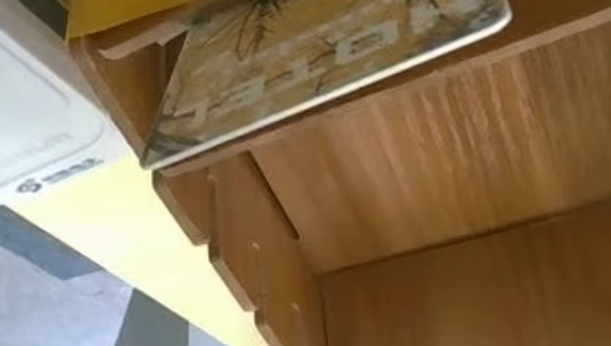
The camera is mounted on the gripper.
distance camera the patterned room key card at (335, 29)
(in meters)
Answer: 0.124 meters
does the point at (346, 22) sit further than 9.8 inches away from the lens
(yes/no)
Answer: No
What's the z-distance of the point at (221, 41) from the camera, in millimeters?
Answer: 142 millimeters
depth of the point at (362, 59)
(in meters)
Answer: 0.111 meters
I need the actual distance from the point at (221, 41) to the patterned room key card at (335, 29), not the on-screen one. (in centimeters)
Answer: 2.7 centimeters
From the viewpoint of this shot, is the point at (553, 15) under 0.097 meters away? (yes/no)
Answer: No
